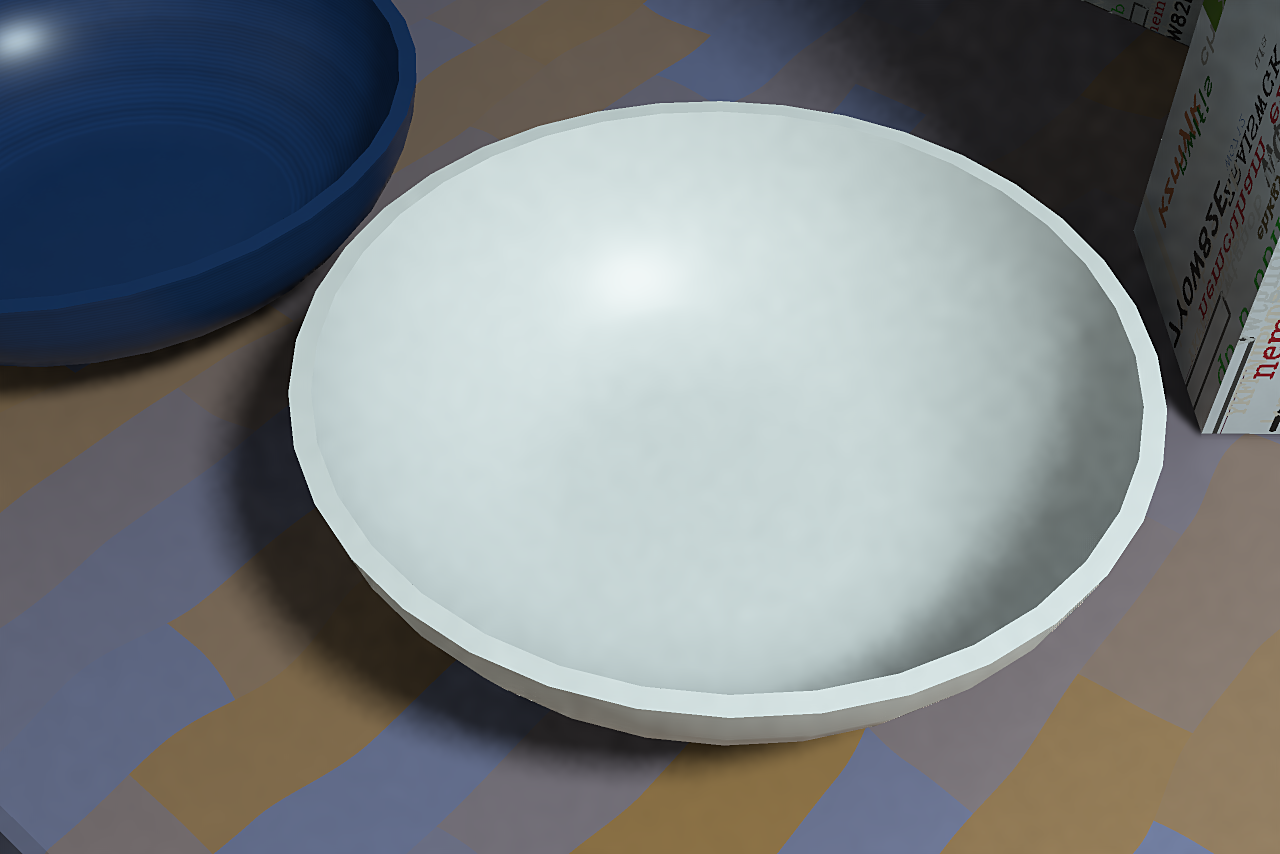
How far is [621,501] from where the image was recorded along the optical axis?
0.747ft

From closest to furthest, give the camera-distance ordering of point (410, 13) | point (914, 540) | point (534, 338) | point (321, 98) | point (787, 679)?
point (787, 679) → point (914, 540) → point (534, 338) → point (321, 98) → point (410, 13)

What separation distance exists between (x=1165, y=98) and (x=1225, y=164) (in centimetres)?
8.2

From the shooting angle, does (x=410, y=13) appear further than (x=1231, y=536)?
Yes

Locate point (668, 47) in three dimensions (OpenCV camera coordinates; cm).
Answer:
(0.6, -8.2, 32.2)

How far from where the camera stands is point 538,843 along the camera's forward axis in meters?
0.193

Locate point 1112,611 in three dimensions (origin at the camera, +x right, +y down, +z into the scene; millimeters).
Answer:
(69, 27, 218)

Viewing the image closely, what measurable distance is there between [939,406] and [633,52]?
0.411 feet

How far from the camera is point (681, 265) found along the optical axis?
252 millimetres

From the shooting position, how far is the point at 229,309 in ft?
0.761

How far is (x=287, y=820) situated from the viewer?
19.5 cm

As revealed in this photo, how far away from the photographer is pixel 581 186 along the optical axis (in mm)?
246

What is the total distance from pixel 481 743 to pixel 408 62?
121mm

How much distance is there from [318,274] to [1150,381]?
147 millimetres

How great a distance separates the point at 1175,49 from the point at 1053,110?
0.125 feet

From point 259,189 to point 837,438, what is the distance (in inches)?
4.80

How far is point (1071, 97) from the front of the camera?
309 millimetres

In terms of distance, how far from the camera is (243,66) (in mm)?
296

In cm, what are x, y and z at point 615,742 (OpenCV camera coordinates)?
(-0.3, 4.3, 20.3)

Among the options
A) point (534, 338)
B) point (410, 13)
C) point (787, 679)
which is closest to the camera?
point (787, 679)

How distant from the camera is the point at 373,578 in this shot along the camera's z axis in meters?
0.178

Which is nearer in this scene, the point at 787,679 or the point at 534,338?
the point at 787,679
